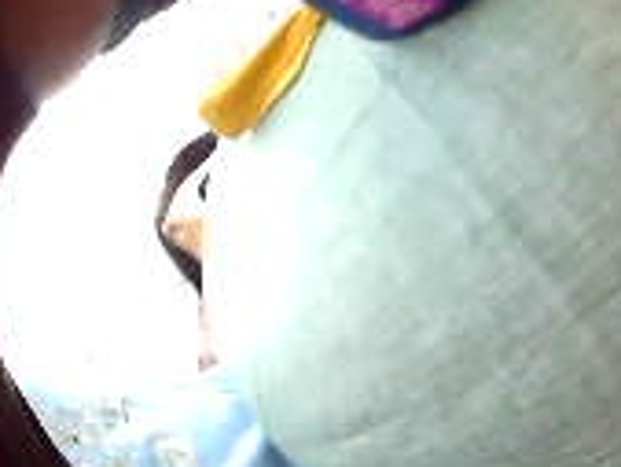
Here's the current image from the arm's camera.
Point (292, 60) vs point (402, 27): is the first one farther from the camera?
yes
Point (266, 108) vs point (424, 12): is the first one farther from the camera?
yes
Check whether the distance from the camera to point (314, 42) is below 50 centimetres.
yes
